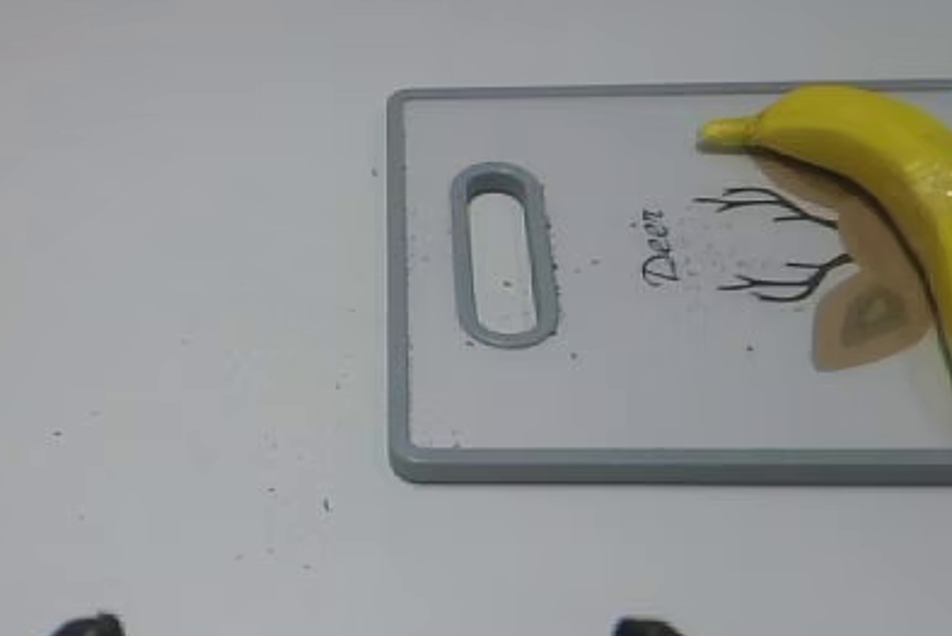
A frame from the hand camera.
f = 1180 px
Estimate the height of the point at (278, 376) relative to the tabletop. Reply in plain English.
It's 0 millimeters up.
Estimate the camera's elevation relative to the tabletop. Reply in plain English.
The camera is at 345 millimeters.
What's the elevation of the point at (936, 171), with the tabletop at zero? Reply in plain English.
Its height is 37 millimeters.
